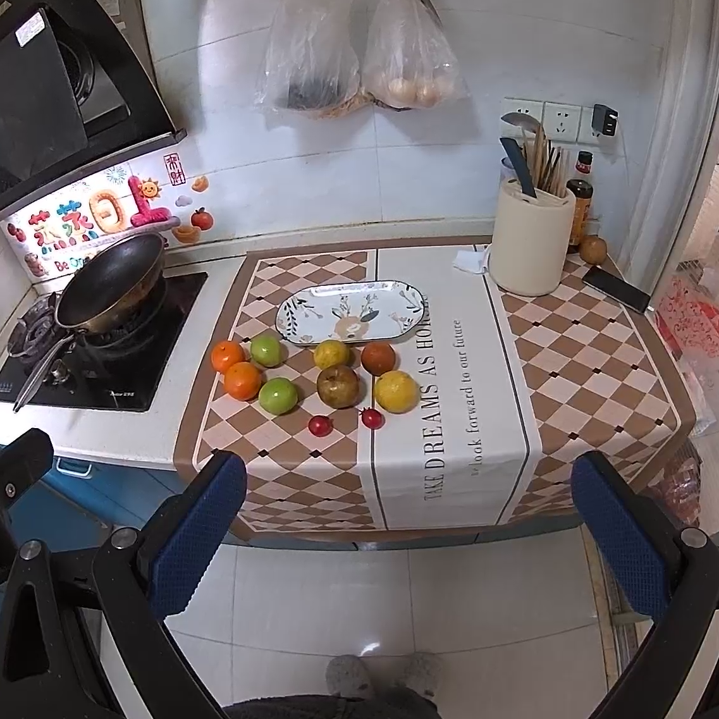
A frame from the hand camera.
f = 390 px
**Coming at the phone at column 616, row 288 from the side opposite the reddish fruit at column 377, row 357: is that the left or right in the camera image?**
Right

**From the camera, which is not to the left of the other, the phone at column 616, row 288 or the brown pear at column 337, row 386?**
The phone

**At the same range, which of the empty oval floral plate at column 350, row 310 or the brown pear at column 337, row 386 would return fewer points to a depth camera?**
The brown pear

**If the cream utensil holder at column 530, row 240 were knocked straight sideways toward the closer of the photo's left and right edges, which edge would it head for, right or left?**
Right

